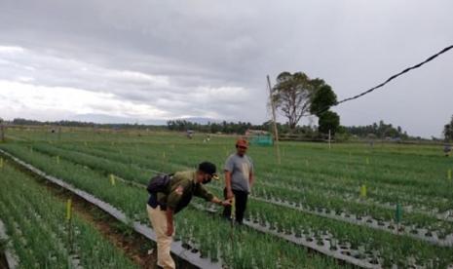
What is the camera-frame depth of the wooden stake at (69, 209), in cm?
599.2
